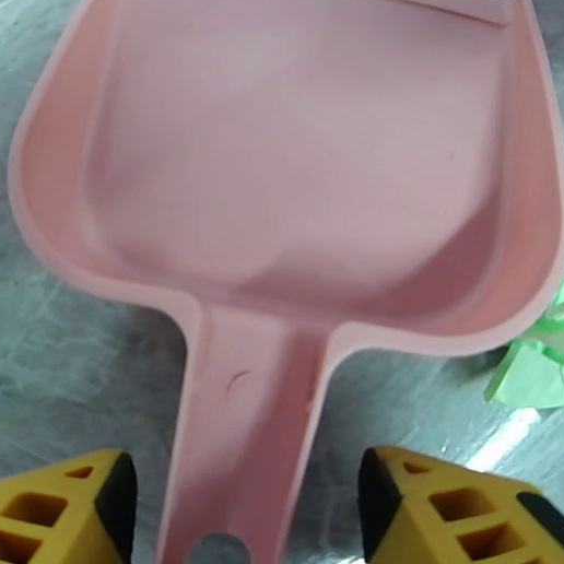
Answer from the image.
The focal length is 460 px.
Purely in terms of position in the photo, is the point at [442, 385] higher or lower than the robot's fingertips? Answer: Higher.
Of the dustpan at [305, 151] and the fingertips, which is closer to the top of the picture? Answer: The dustpan at [305, 151].
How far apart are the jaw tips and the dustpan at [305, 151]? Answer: 3.2 inches.
